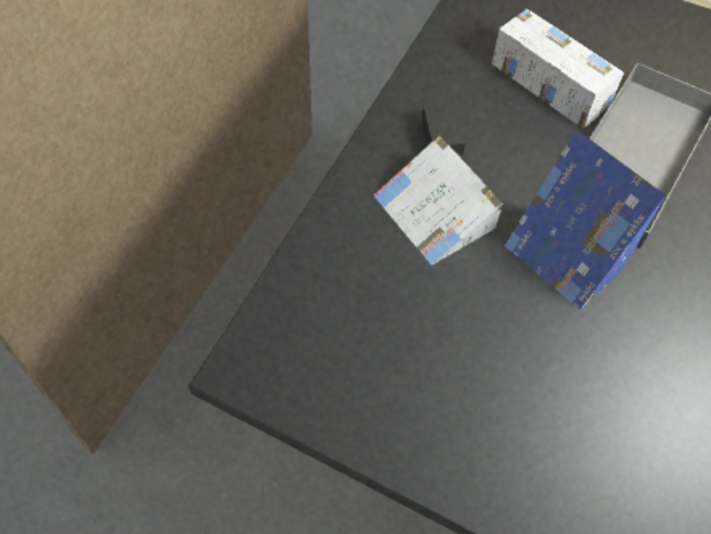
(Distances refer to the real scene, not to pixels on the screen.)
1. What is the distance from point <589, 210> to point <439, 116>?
10.6in
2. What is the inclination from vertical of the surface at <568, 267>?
25°
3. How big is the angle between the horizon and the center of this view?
60°
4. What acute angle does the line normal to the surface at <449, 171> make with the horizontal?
61°
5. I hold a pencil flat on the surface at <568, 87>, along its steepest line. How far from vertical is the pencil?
1°
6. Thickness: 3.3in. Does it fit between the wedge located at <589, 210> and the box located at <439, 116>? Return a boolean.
true
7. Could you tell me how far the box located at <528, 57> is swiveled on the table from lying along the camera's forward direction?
45°
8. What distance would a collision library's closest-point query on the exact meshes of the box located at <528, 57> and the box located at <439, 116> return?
4.6in
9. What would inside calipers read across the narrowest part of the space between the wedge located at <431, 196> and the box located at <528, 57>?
7.7in
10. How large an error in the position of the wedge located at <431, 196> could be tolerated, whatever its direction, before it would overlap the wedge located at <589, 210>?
1.0in
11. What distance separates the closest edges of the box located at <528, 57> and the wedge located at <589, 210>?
6.3in
